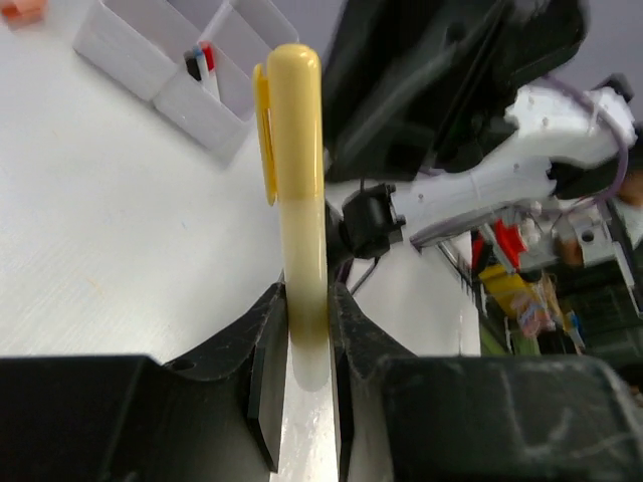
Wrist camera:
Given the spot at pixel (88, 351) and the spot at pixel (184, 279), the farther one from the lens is the spot at pixel (184, 279).
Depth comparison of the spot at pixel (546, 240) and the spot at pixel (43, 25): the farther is the spot at pixel (546, 240).
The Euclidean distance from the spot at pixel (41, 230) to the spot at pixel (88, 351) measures 11 centimetres.
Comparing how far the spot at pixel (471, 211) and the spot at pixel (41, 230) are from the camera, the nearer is the spot at pixel (41, 230).
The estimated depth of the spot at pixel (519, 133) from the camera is 35 centimetres.
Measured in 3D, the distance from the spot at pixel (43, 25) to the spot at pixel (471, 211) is 52 centimetres.
